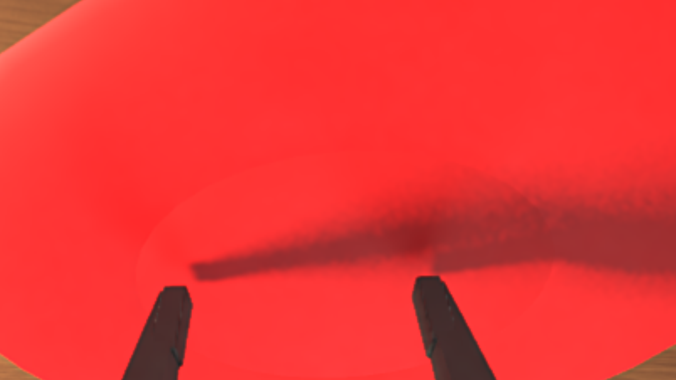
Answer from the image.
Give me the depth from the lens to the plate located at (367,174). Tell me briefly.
Depth: 10.6 cm.
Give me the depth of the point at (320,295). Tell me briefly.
Depth: 14.5 cm.
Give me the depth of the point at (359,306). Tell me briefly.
Depth: 15.2 cm.
